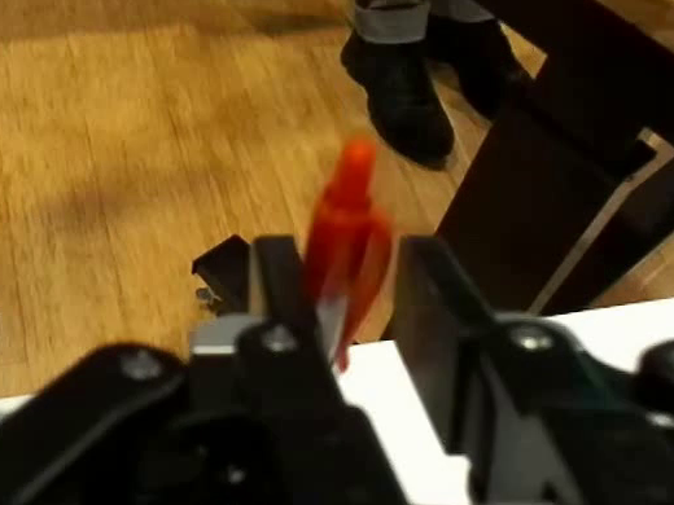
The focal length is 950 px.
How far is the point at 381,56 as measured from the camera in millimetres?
1620

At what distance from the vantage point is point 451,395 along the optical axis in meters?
0.145

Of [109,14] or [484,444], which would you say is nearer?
[484,444]

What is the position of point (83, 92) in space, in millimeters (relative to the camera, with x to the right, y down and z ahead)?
(-404, -256, 1470)

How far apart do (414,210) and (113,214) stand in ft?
1.572

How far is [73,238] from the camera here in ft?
4.238

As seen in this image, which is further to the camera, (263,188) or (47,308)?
(263,188)

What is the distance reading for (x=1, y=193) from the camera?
1.305 meters

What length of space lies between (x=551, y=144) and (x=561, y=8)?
10.7cm

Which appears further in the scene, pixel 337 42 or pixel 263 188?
pixel 337 42

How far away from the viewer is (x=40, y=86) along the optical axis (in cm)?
145.9

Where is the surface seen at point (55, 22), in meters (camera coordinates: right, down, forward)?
(-0.481, -0.395, 1.561)

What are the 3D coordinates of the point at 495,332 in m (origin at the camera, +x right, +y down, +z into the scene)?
(0.021, 0.011, 0.137)

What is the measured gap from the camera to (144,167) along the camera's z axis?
55.36 inches

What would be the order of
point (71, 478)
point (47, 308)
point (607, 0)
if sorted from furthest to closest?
point (47, 308) → point (607, 0) → point (71, 478)

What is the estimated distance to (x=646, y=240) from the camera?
140.0 cm

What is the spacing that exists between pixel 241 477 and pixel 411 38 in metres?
1.544

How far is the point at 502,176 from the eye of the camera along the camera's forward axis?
0.768m

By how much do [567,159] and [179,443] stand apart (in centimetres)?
62.7

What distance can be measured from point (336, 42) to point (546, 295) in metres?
0.971

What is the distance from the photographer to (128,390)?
0.374 feet

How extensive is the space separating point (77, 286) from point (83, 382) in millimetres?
1176

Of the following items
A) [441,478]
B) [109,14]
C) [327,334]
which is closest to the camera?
[327,334]
